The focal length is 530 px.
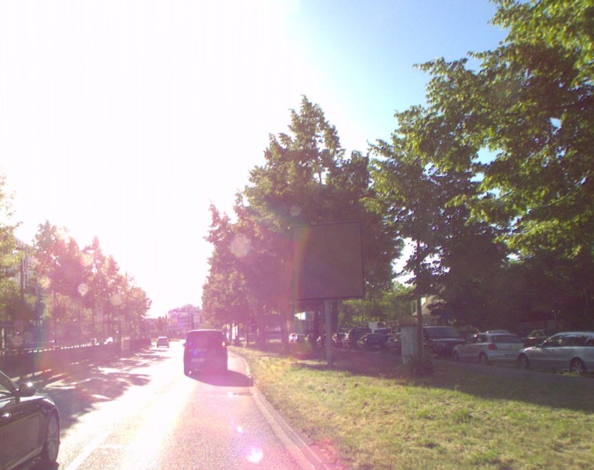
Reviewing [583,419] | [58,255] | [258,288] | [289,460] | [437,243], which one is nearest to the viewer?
[289,460]

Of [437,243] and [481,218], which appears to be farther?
[437,243]

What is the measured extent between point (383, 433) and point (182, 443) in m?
2.76

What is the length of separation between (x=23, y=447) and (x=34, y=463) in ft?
1.23

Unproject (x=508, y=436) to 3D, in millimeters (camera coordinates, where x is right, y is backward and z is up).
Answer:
(2588, -7092, -2512)

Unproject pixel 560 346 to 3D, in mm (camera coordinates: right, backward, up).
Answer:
(8268, -19156, -3698)

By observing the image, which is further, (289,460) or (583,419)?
(583,419)

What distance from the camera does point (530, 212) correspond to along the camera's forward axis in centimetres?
825

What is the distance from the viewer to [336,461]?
19.4 feet

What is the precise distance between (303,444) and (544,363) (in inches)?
603

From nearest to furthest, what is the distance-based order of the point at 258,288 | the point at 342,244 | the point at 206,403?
1. the point at 206,403
2. the point at 342,244
3. the point at 258,288

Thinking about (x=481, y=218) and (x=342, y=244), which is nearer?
(x=481, y=218)

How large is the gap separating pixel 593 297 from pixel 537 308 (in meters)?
3.73

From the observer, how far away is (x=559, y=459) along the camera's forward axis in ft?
19.1

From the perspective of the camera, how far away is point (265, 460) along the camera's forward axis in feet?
21.3

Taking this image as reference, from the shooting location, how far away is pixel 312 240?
19.8 meters

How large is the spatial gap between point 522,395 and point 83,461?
8125mm

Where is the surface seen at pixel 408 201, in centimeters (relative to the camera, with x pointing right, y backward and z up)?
(274, -1530, 75)

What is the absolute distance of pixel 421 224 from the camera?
15397 millimetres

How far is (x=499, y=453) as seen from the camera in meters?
6.01

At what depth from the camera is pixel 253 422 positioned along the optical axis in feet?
31.0

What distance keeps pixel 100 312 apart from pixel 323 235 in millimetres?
23034

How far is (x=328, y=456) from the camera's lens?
243 inches
